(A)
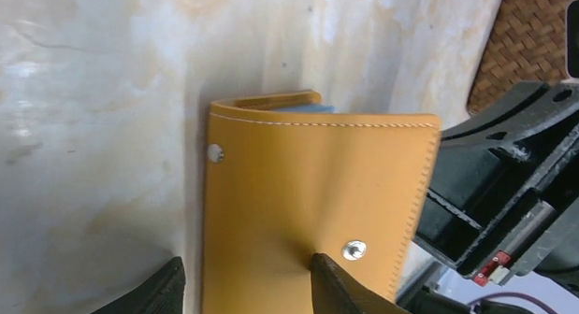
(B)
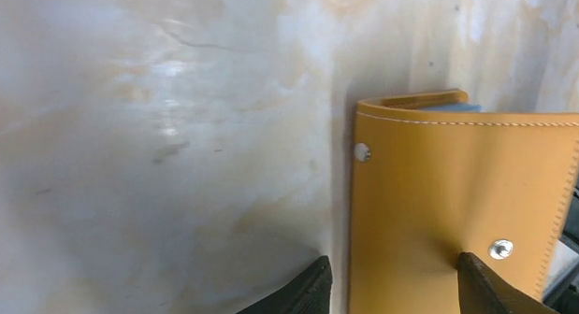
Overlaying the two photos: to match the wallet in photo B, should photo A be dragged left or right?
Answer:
right
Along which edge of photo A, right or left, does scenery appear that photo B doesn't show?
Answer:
right
